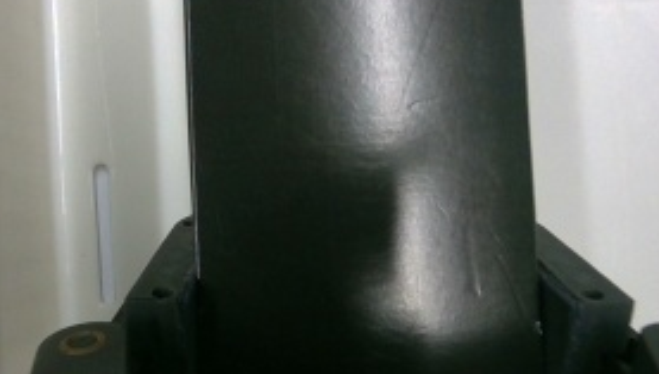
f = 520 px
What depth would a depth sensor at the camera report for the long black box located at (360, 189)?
79mm
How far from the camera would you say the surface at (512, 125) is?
81mm
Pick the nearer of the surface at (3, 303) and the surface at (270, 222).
The surface at (270, 222)
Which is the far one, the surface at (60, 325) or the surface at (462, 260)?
The surface at (60, 325)
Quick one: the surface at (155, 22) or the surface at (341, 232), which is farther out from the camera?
The surface at (155, 22)
